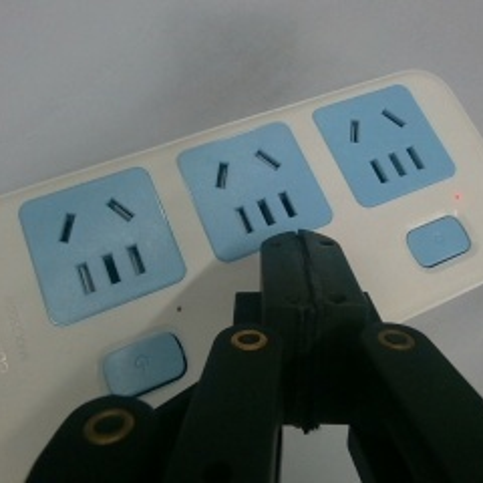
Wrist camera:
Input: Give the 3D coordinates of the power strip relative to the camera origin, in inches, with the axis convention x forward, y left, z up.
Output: [4.1, 1.9, -0.4]
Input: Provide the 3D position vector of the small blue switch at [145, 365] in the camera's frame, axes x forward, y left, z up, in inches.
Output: [4.0, 1.0, -1.1]
